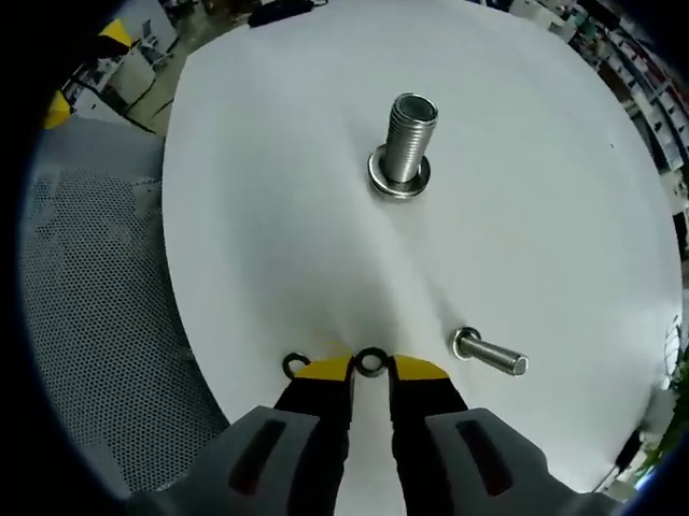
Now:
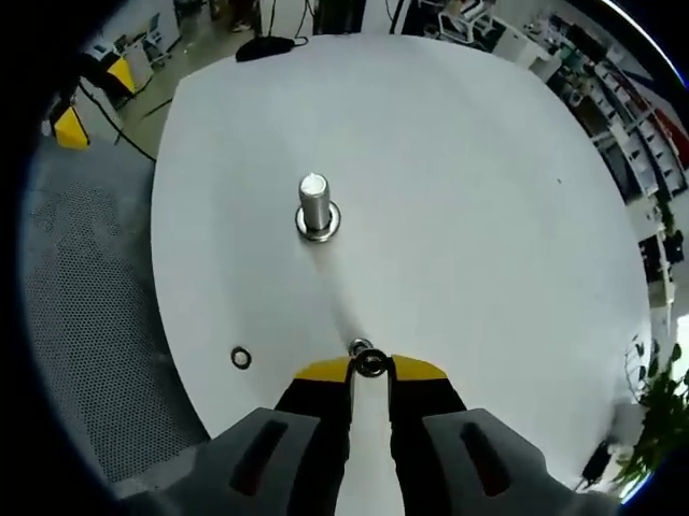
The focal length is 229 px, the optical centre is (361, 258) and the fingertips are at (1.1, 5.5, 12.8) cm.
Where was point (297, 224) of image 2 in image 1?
[371, 175]
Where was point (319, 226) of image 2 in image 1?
[405, 177]
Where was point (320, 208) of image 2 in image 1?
[411, 149]
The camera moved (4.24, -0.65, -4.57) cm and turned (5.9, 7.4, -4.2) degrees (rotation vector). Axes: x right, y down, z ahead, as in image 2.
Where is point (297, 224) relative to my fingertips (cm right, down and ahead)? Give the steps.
Same point in image 1: (371, 175)
Lens distortion: small
With the camera's turn undone = (371, 175) rotated by (-5.9, -7.4, 4.2) degrees = (347, 201)
Shift in x = 347 - 297 = 50 px
Pixels from centre = 347 - 361 = -14 px
Depth = (focal length * move right - pixels from centre * move ahead) / shift = (229 * 4.24 - (-14) * (-4.57)) / 50 = (970.96 - 63.98) / 50 = 906.98 / 50 = 18.1 cm
Right of the camera ≈ -5.2 cm
Down from the camera ≈ -2.8 cm
From the fingertips = (right, down, depth) - fingertips = (-5.2, -2.8, 18.1) - (1.1, 5.5, 12.8) = (-6.3, -8.3, 5.3) cm
Between the fingers? no
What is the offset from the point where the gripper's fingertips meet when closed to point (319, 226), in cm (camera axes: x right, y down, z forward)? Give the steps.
Same point in image 1: (405, 177)
Lens distortion: small
With the camera's turn undone = (405, 177) rotated by (-5.9, -7.4, 4.2) degrees = (379, 206)
Shift in x = 379 - 319 = 60 px
Pixels from centre = 379 - 361 = 18 px
Depth = (focal length * move right - pixels from centre * move ahead) / shift = (229 * 4.24 - 18 * (-4.57)) / 60 = (970.96 - (-82.26)) / 60 = 1053.22 / 60 = 17.6 cm
Right of the camera = (x - centre x) * depth / focal length = (319 - 361) * 17.6 / 229 = -3.2 cm
Down from the camera = (y - centre y) * depth / focal length = (226 - 258) * 17.6 / 229 = -2.5 cm
From the fingertips = (right, down, depth) - fingertips = (-3.2, -2.5, 17.6) - (1.1, 5.5, 12.8) = (-4.3, -8.0, 4.8) cm
Between the fingers? no
